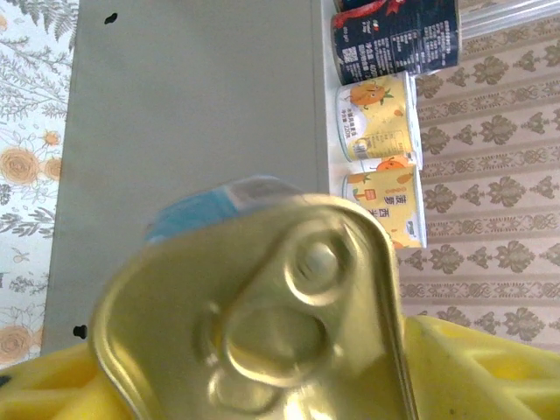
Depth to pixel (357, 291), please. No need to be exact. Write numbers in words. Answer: eighty millimetres
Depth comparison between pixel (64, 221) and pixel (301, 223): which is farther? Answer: pixel (64, 221)
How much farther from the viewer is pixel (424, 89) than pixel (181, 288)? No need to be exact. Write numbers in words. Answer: seven hundred sixty-five millimetres
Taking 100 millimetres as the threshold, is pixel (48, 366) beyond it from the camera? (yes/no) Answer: no
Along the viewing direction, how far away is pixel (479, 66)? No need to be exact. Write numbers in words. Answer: seven hundred eighty-five millimetres
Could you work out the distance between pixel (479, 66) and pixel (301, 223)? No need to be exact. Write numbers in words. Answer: nine hundred nine millimetres
